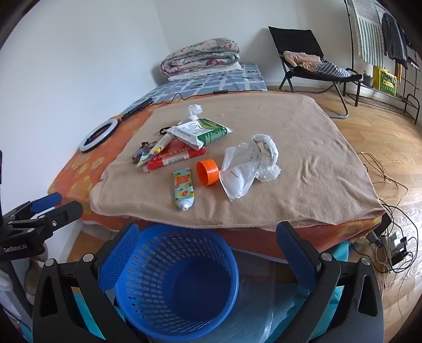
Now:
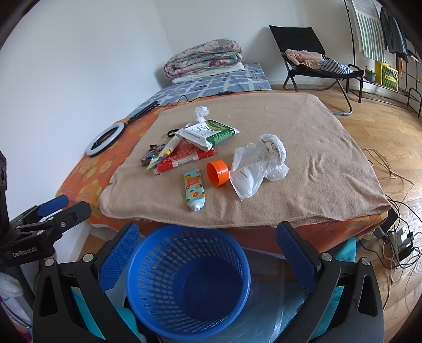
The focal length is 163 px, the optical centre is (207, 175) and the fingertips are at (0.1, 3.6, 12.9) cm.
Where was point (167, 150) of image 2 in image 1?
[158, 148]
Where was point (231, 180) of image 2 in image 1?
[221, 180]
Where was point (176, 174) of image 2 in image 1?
[166, 172]
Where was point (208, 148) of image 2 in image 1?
[199, 147]
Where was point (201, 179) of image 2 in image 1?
[190, 178]
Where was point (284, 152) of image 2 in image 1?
[276, 153]
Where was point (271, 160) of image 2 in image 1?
[262, 161]
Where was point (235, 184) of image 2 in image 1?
[225, 184]
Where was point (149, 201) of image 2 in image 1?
[138, 200]
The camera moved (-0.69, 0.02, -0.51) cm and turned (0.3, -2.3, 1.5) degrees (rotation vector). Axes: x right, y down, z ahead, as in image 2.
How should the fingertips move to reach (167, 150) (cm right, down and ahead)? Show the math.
Match in image 1: (158, 148)
Lens distortion: small
With the camera's turn undone = (158, 148) rotated by (-0.3, 2.3, -1.5) degrees = (164, 150)
Shift in x = 164 - 167 = -3 px, too small to triangulate
Estimated depth ≈ 34.9 cm
Right of the camera ≈ -9.0 cm
Down from the camera ≈ -5.5 cm
Offset = (right, down, depth) - fingertips = (-9.0, -5.5, 34.9) - (0.1, 3.6, 12.9) = (-9.1, -9.1, 22.0) cm
Would closing now pinch that exact spot? no
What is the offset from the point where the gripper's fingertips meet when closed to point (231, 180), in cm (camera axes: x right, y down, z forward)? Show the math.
Match in image 1: (221, 180)
Lens distortion: small
With the camera's turn undone = (221, 180) rotated by (-0.3, 2.3, -1.5) degrees = (228, 180)
Shift in x = 228 - 231 = -3 px, too small to triangulate
Estimated depth ≈ 28.1 cm
Right of the camera = (x - centre x) × depth / focal length = (231 - 207) × 28.1 / 163 = 4.1 cm
Down from the camera = (y - centre y) × depth / focal length = (180 - 175) × 28.1 / 163 = 0.9 cm
Offset = (right, down, depth) - fingertips = (4.1, 0.9, 28.1) - (0.1, 3.6, 12.9) = (4.0, -2.7, 15.2) cm
Would closing now pinch that exact spot? no
